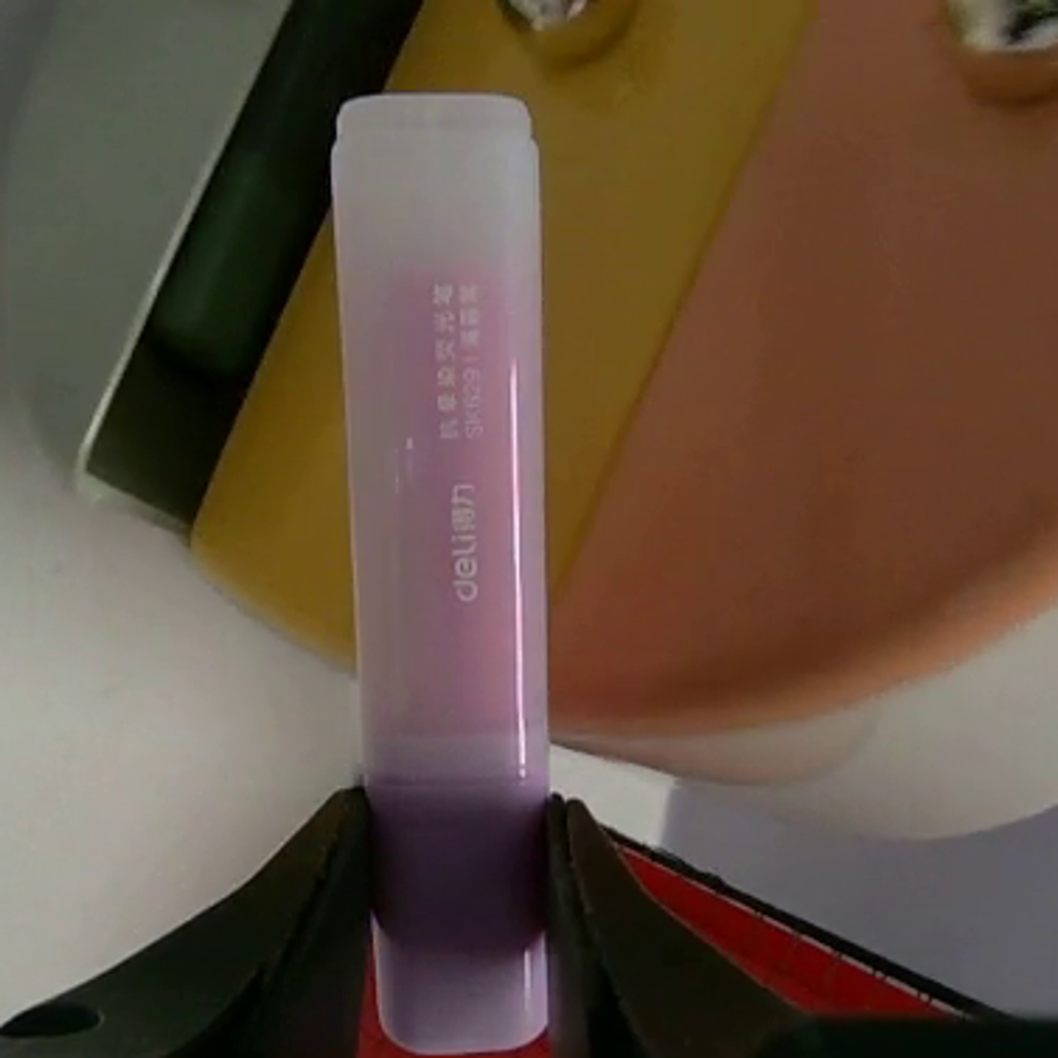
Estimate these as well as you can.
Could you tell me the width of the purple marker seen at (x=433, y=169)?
2.2 cm
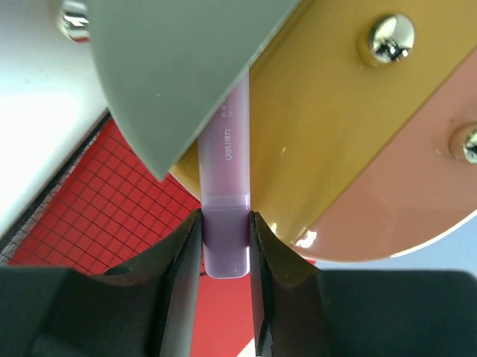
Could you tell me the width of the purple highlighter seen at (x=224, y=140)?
2.2 cm
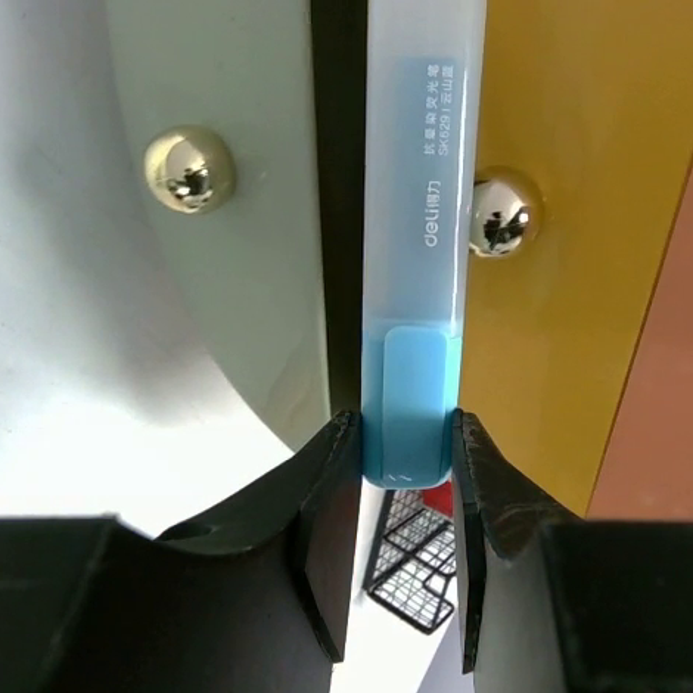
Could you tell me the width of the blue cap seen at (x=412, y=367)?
2.1 cm
